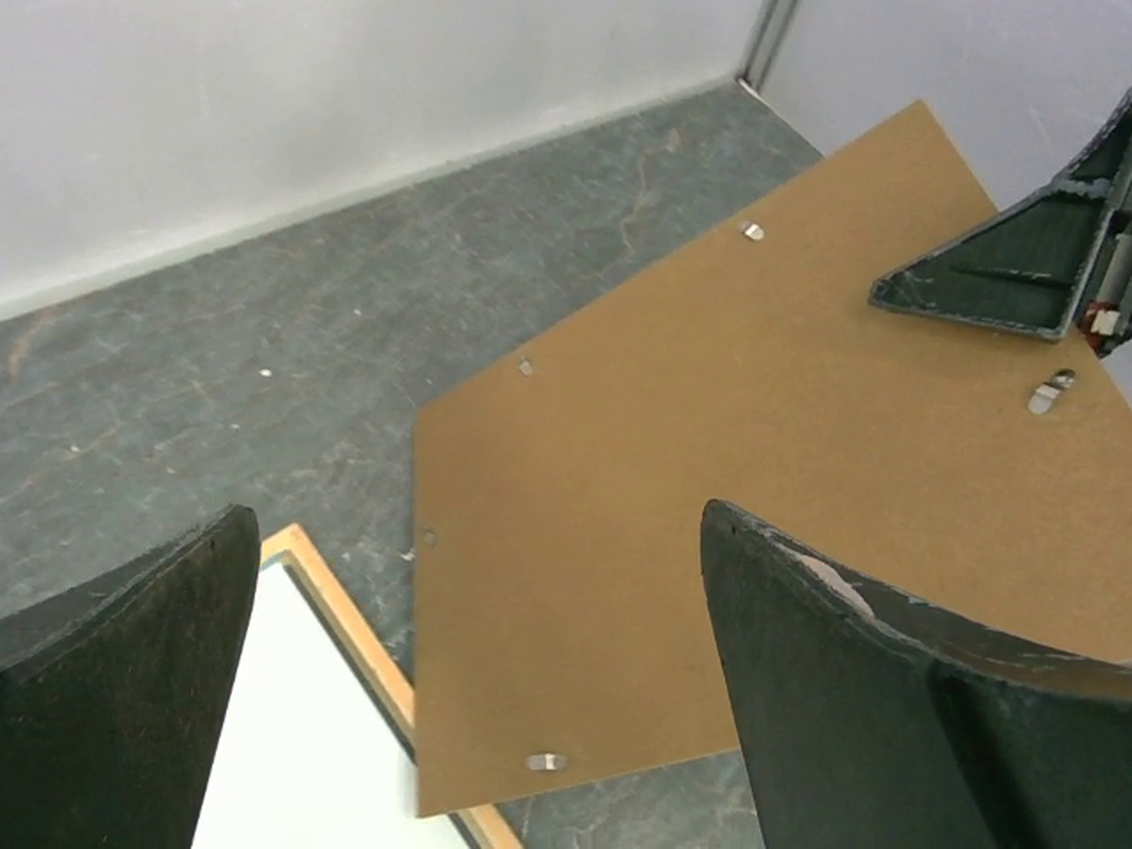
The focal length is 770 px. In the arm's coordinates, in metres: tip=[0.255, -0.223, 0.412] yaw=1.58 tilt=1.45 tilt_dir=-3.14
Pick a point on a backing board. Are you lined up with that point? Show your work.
Backing board: at (726, 384)
Where the gripper would land if lowered vertically: (444, 784)
Offset right in the image ≈ 0.151 m
Offset up in the image ≈ 0.185 m
Image right, in the arm's axes = (cos(yaw), sin(yaw)) = (cos(1.58), sin(1.58)) = (-0.009, 1.000)
Image up, in the arm's axes = (-sin(yaw), cos(yaw)) = (-1.000, -0.009)
Move = offset right · image right + offset up · image up = 0.151 · (-0.009, 1.000) + 0.185 · (-1.000, -0.009) = (-0.186, 0.149) m
Goal = tip + move = (0.255, -0.223) + (-0.186, 0.149) = (0.069, -0.074) m
Length of the move = √((-0.186)² + 0.149²) = 0.238 m
Lined up (within 0.02 m)? 0.238 ≥ 0.02, so no
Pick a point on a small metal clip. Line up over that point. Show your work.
Small metal clip: at (1060, 381)
Where the gripper would land if lowered vertically: (444, 784)
Offset right in the image ≈ 0.247 m
Offset up in the image ≈ 0.118 m
Image right, in the arm's axes = (cos(yaw), sin(yaw)) = (cos(1.58), sin(1.58)) = (-0.009, 1.000)
Image up, in the arm's axes = (-sin(yaw), cos(yaw)) = (-1.000, -0.009)
Move = offset right · image right + offset up · image up = 0.247 · (-0.009, 1.000) + 0.118 · (-1.000, -0.009) = (-0.120, 0.246) m
Goal = tip + move = (0.255, -0.223) + (-0.120, 0.246) = (0.135, 0.023) m
Length of the move = √((-0.120)² + 0.246²) = 0.274 m
Lined up before moving (within 0.02 m)? 0.274 ≥ 0.02, so no
